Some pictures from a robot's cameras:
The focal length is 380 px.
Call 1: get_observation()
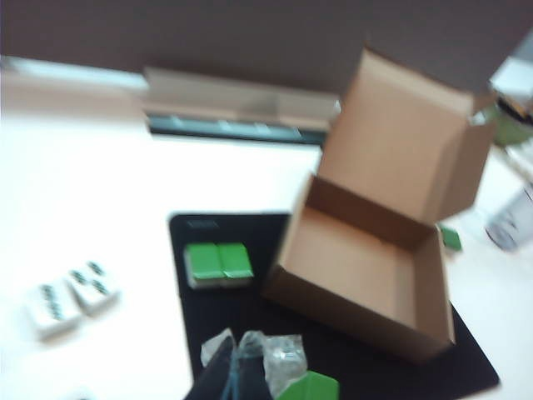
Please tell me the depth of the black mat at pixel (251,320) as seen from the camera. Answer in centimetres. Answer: 40.1
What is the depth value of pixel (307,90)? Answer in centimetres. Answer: 75.7
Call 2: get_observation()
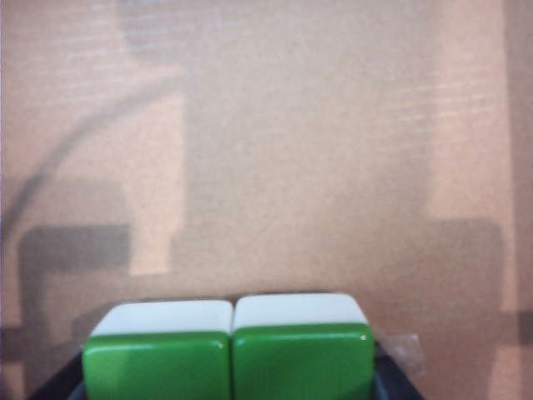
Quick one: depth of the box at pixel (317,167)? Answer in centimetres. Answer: 10.7
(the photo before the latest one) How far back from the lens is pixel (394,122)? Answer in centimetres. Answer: 57.1
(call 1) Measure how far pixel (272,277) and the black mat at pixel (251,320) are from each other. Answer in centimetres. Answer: 5.1
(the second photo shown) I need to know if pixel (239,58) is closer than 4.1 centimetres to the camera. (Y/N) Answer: N
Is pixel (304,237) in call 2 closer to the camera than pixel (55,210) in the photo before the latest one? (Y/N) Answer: Y
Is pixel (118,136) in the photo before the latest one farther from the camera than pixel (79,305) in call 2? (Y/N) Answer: Y
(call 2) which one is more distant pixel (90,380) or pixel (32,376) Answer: pixel (32,376)
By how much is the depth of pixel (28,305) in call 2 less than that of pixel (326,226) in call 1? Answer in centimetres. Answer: 43.7
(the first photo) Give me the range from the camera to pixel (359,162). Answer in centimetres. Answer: 54.8
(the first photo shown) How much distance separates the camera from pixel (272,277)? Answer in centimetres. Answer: 40.1
